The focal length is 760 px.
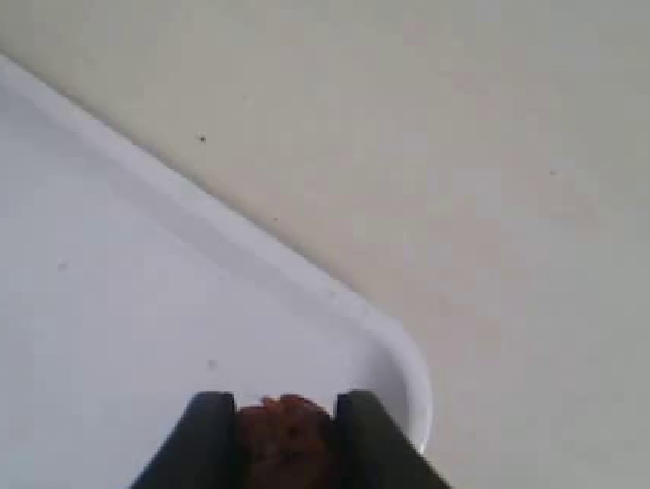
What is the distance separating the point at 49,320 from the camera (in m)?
0.225

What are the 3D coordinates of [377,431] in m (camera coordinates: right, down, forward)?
(0.007, 0.025, 0.103)

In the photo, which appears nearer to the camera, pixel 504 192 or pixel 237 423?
pixel 237 423

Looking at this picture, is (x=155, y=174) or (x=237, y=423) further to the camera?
(x=155, y=174)

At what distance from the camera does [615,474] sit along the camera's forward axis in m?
0.238

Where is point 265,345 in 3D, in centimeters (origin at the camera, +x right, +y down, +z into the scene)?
(-1.8, 3.0, 22.8)

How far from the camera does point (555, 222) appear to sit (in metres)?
0.242

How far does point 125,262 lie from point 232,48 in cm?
7.5

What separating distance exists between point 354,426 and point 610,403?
0.161 meters

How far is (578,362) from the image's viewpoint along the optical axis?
240 millimetres

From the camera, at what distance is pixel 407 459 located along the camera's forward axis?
9.6 centimetres

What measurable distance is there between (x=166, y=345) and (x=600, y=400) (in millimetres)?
133

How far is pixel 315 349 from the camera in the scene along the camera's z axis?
0.752 ft

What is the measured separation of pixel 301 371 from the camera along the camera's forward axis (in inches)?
9.01

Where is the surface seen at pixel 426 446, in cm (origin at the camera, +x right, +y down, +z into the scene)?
(3.1, 6.1, 23.4)

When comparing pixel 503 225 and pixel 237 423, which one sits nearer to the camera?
pixel 237 423

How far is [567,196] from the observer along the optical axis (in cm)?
24.3

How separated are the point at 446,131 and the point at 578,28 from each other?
5.4 cm

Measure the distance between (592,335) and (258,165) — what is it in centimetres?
11.5

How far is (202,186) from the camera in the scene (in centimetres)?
23.3

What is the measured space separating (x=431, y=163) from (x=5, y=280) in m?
0.135
